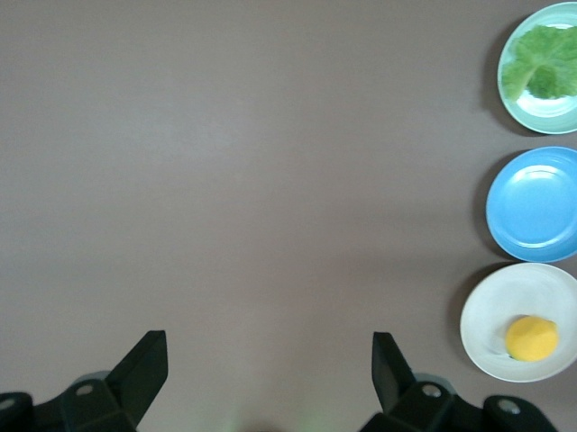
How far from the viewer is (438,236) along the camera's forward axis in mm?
620

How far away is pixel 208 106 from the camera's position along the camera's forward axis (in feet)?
1.960

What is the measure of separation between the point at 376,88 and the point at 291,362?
51.9 cm

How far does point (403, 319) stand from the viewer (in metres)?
0.645

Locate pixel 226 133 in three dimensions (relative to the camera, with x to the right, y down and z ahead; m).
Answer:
(-0.112, -0.149, 0.603)

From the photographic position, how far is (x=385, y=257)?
2.062 feet

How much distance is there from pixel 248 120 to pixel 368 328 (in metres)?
0.434

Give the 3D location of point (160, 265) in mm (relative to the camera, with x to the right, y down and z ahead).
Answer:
(-240, 83, 642)

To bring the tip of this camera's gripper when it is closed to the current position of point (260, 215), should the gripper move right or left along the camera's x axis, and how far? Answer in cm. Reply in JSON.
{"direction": "left", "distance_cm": 4.5}

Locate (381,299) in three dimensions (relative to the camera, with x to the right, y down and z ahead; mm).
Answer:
(166, 146, 640)

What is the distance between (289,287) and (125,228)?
0.318 m

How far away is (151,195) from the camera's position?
0.623 meters

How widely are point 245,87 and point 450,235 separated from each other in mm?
440

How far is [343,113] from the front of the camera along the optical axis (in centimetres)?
59.3

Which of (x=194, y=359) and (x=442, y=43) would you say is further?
(x=194, y=359)

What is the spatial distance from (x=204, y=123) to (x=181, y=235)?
203 mm

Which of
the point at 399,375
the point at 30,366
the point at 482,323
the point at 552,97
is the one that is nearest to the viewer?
the point at 399,375

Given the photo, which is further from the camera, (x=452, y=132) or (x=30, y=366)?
(x=30, y=366)

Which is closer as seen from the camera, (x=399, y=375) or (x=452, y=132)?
(x=399, y=375)

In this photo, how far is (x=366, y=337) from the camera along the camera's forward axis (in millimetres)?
652

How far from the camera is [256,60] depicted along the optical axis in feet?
1.916

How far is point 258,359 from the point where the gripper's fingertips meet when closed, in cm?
54.3

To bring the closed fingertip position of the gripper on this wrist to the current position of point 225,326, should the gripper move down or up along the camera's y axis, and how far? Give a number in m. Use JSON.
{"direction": "down", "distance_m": 0.138}

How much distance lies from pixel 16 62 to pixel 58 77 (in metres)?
0.073

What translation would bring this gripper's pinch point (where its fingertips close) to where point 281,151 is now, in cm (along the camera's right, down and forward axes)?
(-0.6, -18.0, 44.1)

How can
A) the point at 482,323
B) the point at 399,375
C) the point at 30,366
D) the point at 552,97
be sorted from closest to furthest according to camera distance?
the point at 399,375
the point at 552,97
the point at 482,323
the point at 30,366

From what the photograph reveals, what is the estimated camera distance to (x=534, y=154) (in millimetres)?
578
